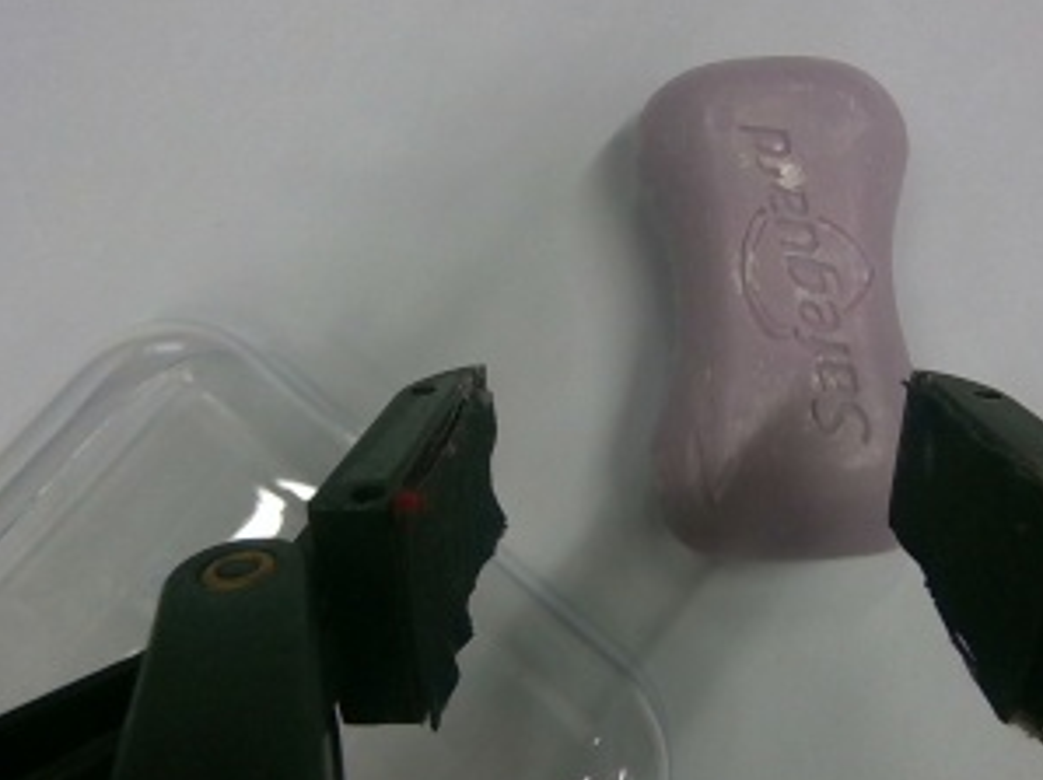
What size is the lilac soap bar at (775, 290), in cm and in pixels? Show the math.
Real size: about 8.9 cm
Edges: (772, 60), (779, 553)
Apparent size = sqrt((779 - 772)^2 + (553 - 60)^2) = 493 px
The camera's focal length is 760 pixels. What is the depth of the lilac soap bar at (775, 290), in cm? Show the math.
Distance = focal length * real size / apparent size = 760 * 8.9 / 493 = 13.7 cm
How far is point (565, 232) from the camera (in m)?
0.163
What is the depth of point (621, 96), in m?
0.169
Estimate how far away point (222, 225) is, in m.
0.164
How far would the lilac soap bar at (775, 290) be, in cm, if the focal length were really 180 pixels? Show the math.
Distance = focal length * real size / apparent size = 180 * 8.9 / 493 = 3.2 cm
